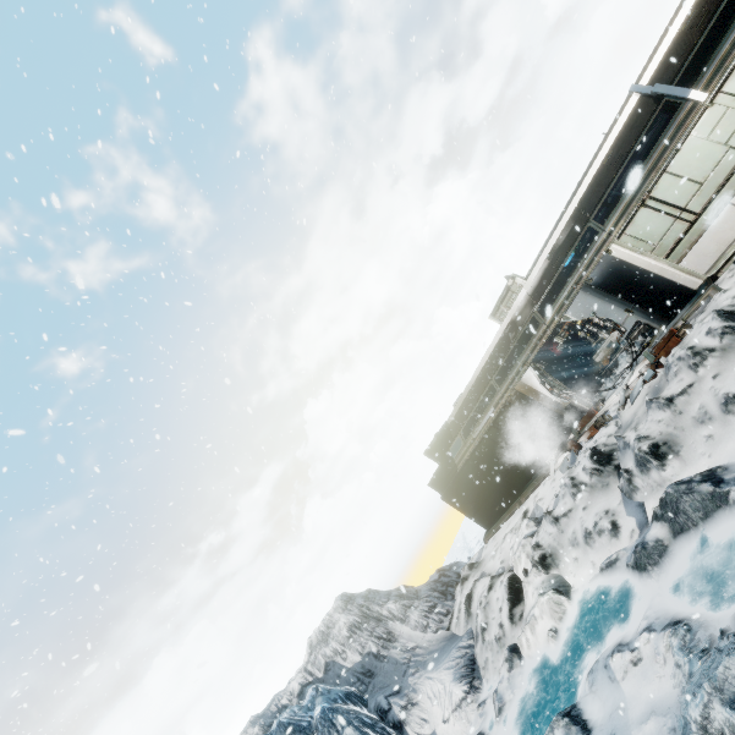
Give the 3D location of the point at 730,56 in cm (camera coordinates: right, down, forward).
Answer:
(885, -756, 972)

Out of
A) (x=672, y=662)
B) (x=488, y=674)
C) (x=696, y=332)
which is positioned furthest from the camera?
(x=488, y=674)

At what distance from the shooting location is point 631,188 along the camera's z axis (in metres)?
11.9

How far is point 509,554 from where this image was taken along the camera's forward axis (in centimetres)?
1503

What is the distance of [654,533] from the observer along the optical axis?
8624 mm

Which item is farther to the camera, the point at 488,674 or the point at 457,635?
the point at 457,635

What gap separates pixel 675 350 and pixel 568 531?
19.4 feet

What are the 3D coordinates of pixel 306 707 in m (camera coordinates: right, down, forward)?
(-2.66, 14.91, 17.08)

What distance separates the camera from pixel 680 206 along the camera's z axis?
1107 cm

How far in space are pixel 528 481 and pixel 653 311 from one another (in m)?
8.63

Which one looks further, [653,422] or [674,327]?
[674,327]

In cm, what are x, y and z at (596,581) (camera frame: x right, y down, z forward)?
(590, 552, 1019)

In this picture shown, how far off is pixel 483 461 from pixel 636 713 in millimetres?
11833

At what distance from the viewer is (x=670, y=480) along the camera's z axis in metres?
9.28

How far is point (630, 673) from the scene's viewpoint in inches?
283

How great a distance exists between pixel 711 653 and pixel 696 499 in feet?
9.54

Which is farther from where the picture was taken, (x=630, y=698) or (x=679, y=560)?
(x=679, y=560)

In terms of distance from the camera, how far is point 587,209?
1413 cm

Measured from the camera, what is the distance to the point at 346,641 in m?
19.0

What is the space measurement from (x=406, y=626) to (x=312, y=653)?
18.0ft

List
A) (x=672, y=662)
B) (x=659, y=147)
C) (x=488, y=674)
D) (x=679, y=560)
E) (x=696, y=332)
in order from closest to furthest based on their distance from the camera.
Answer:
1. (x=672, y=662)
2. (x=679, y=560)
3. (x=696, y=332)
4. (x=659, y=147)
5. (x=488, y=674)

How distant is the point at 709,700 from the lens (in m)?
5.01

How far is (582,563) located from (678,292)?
8488 millimetres
